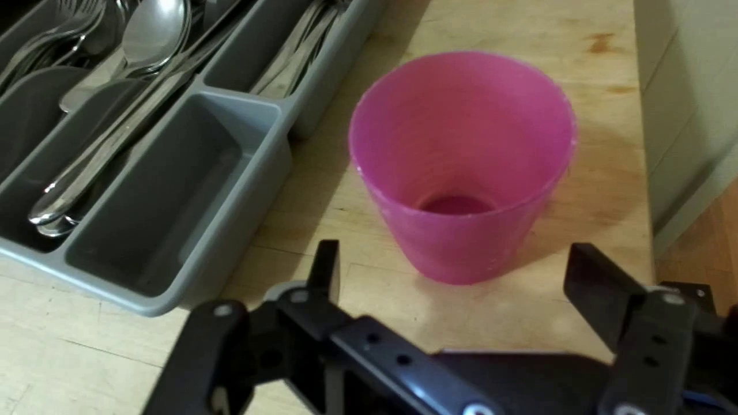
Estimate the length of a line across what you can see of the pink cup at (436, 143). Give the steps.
True span ≈ 7.5 cm
Edges: (362, 97), (541, 210)
Span in pixels = √((541 - 362)² + (210 - 97)²) = 212 px
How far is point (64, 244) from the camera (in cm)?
19.6
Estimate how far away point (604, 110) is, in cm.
24.5
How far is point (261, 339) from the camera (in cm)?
11.1
